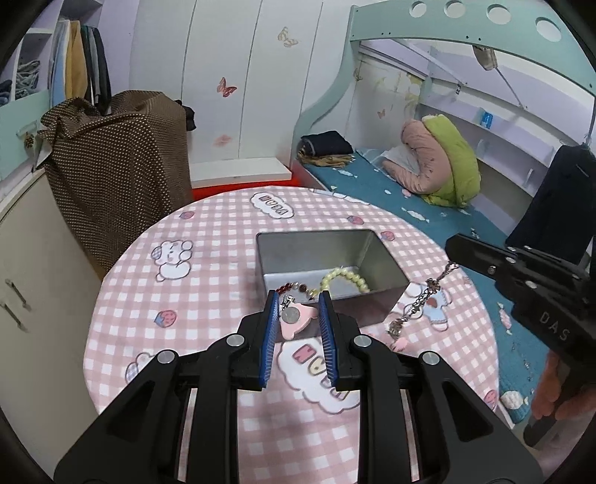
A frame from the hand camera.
Question: Depth estimate for the metal tin at (309, 250), please. No need to be exact. Write numbers in words.
Answer: twenty-seven centimetres

Question: The round silver disc at (294, 318) — depth? No need to be exact. Write numbers in words.
Answer: thirteen centimetres

Question: Distance from point (251, 252) to the pink checked cloth at (209, 283)? No need to be exact. Write numbers in words.
Answer: eight centimetres

Question: Distance of the small pink charm at (399, 344) from the lens? No need to be exact. Write numbers in words.
Answer: twenty-two centimetres

Question: Please verify whether the lens is less than 100 centimetres from point (422, 131). Yes or no?
Answer: no

